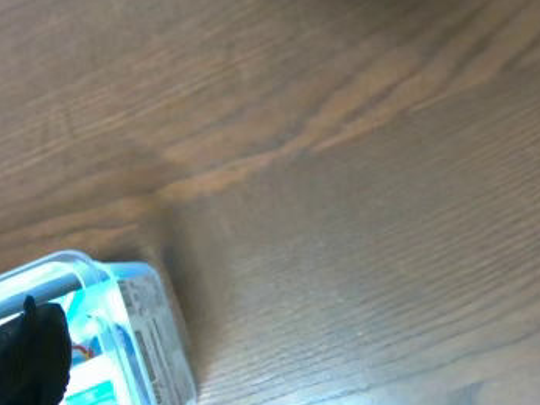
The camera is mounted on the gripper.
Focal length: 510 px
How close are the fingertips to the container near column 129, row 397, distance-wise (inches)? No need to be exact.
10
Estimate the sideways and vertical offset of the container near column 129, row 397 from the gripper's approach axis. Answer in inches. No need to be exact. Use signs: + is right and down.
[-4, 7]
